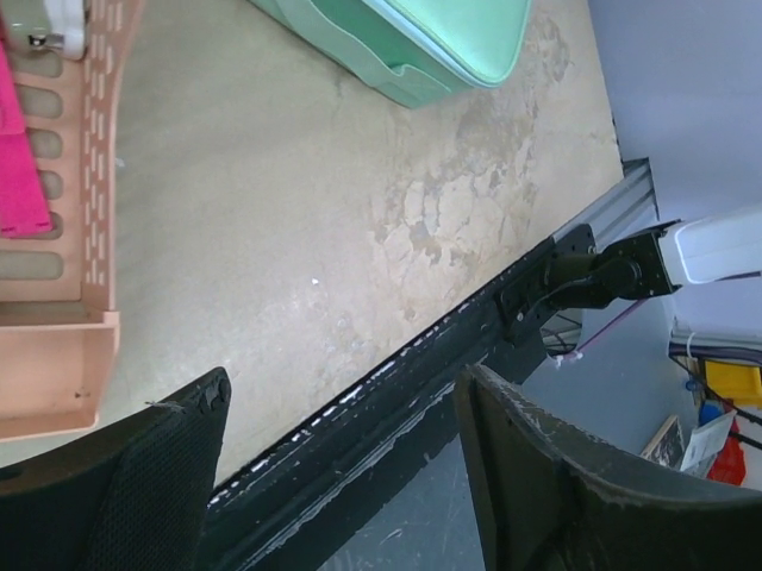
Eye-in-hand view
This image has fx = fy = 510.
The small green box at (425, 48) has a depth from the camera of 364 mm.
Relative to the end effector, the small green box falls on the right.
